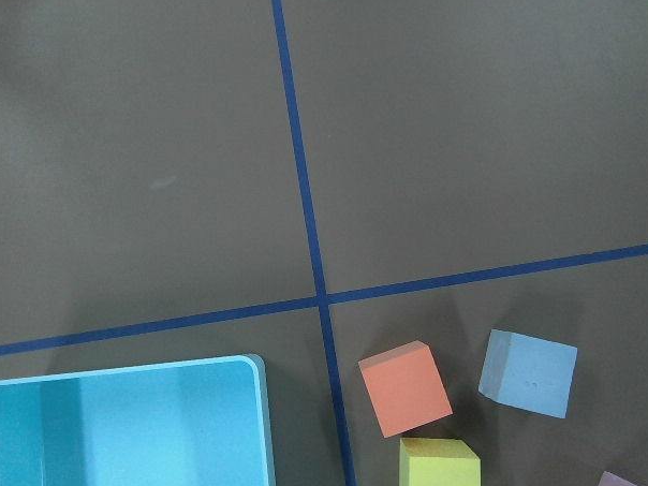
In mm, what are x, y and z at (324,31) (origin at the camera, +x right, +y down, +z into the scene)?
(1, -220, 520)

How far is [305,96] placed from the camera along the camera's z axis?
513 mm

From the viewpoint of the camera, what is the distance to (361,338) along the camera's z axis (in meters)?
0.487

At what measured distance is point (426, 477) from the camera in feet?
1.359

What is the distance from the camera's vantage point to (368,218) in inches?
19.66

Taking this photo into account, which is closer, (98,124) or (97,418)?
(97,418)

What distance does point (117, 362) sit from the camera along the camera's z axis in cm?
48.8

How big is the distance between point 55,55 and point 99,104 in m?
0.074

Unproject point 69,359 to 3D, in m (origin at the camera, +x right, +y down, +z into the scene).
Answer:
(-0.252, 0.116, 0.489)

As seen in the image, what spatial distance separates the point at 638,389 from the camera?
47.9cm

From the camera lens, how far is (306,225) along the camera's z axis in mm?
500

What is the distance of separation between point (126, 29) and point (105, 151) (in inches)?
5.22

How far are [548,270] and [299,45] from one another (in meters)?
0.340

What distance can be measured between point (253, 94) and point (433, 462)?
388mm

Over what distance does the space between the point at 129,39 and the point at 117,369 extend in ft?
1.128

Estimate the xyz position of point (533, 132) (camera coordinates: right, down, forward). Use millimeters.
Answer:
(212, -112, 506)

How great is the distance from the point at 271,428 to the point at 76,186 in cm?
31.4

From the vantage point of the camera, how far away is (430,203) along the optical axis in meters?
0.500

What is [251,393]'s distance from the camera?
0.482 metres

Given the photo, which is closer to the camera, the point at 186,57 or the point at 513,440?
the point at 513,440
